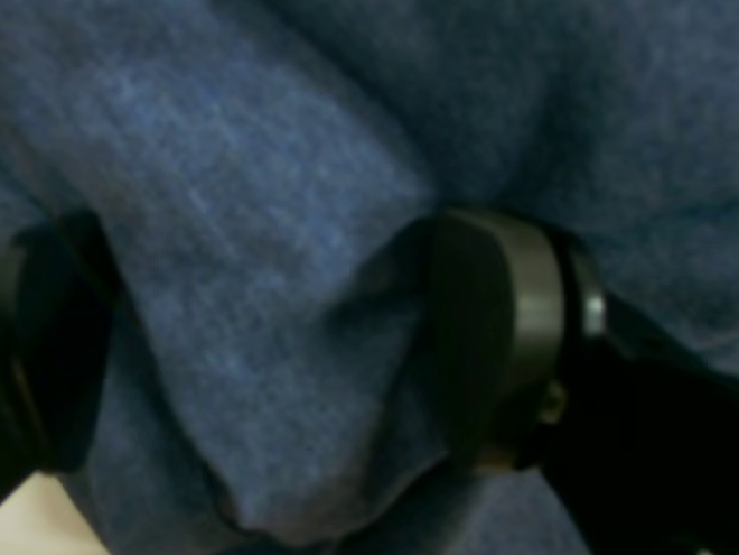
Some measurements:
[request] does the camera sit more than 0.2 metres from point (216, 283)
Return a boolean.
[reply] False
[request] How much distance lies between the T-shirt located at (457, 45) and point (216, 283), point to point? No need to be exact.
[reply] Roughly 0.05 metres.
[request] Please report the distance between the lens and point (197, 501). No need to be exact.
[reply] Roughly 0.10 metres.
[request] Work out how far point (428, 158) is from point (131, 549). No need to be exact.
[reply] Roughly 0.08 metres.
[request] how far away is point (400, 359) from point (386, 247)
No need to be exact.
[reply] Roughly 0.02 metres.
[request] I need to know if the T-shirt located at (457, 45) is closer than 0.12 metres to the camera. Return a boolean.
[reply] True
